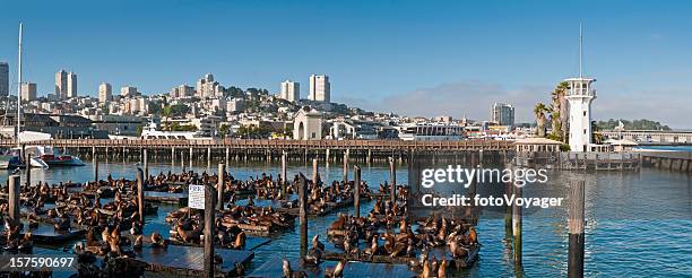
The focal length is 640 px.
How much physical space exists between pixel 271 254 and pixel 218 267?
119 inches

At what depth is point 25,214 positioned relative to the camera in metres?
24.5

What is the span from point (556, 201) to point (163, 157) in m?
60.1

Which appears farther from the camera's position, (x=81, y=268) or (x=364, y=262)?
(x=364, y=262)

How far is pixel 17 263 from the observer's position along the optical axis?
14.0 meters

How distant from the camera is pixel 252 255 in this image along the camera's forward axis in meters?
17.6

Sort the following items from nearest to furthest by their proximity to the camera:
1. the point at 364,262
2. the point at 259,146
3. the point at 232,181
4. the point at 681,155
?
the point at 364,262 → the point at 232,181 → the point at 681,155 → the point at 259,146

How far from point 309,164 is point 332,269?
47.6 m

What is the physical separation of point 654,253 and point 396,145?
46395mm

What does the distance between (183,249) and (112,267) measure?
3060 mm

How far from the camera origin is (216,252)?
17.5 m

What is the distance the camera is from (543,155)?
5212cm

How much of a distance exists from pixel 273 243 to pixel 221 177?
7.73 meters

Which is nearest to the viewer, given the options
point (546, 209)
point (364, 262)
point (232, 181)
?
point (364, 262)

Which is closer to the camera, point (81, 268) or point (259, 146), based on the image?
point (81, 268)

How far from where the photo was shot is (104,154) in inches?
2847

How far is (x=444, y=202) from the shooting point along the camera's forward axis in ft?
53.1

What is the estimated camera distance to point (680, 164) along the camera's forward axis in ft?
150

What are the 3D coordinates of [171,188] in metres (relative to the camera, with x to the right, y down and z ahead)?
(-9.37, 2.64, 34.53)

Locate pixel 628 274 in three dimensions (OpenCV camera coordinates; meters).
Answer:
(7.79, 3.73, 17.78)

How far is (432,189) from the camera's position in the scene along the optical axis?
17953 millimetres

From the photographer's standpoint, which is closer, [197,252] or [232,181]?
[197,252]

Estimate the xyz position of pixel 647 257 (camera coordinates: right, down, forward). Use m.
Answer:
(9.26, 3.63, 19.78)
